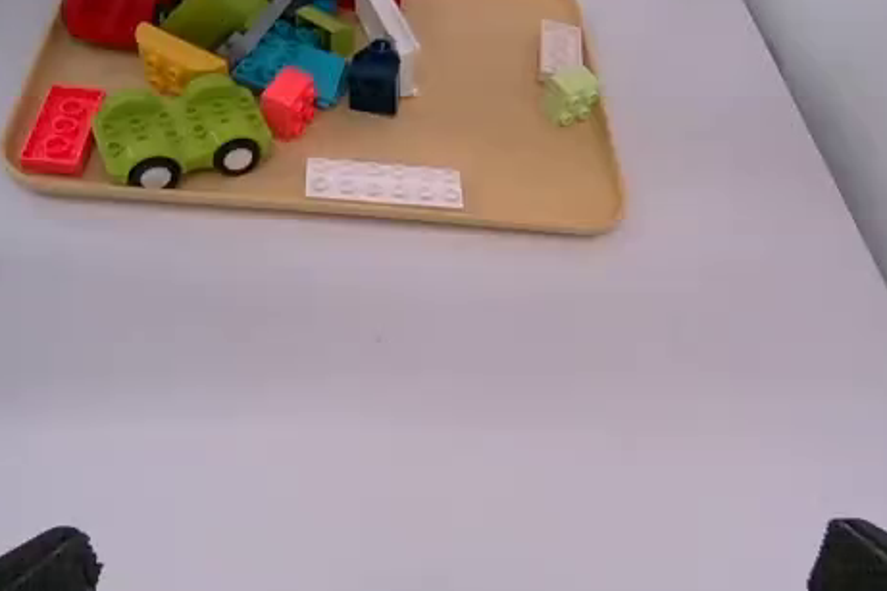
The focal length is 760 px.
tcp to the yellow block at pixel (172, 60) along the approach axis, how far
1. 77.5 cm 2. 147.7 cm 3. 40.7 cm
3
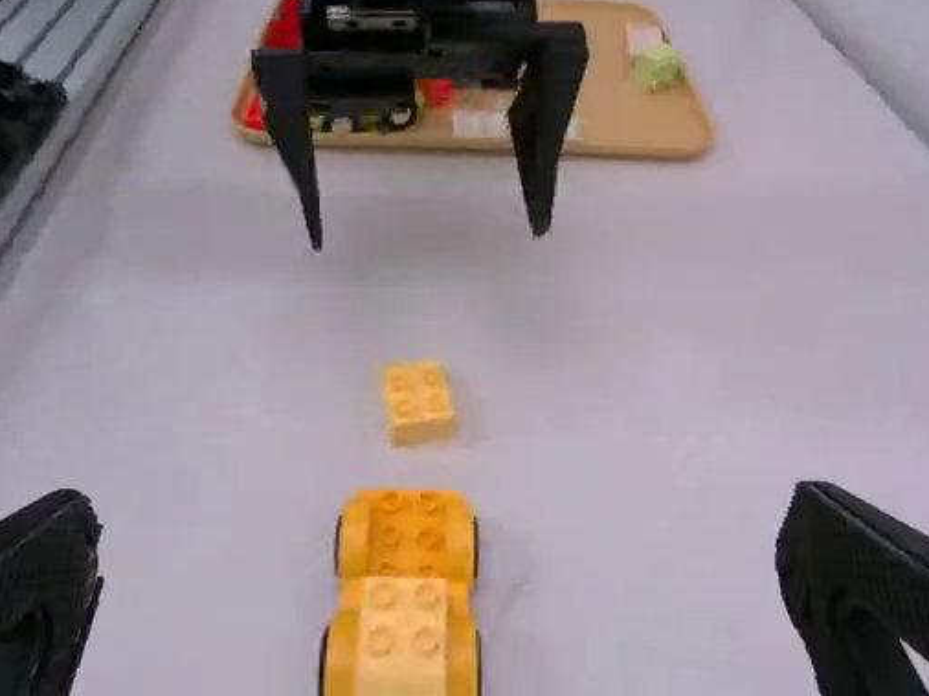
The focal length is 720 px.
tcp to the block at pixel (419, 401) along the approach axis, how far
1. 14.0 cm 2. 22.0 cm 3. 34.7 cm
2
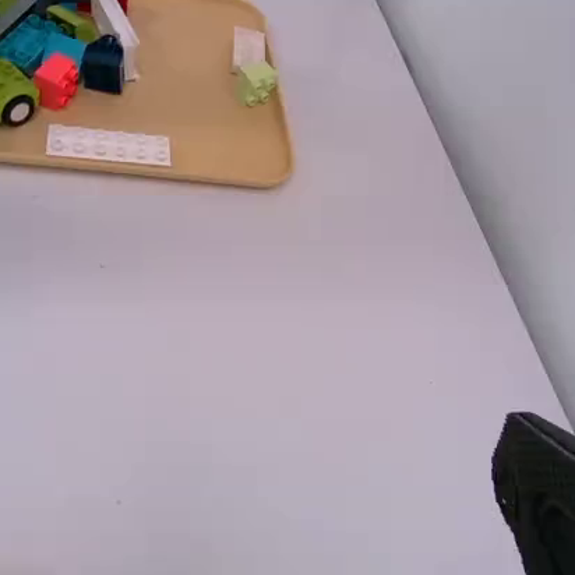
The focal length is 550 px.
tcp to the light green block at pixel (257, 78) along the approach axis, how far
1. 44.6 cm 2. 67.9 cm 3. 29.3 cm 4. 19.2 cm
1
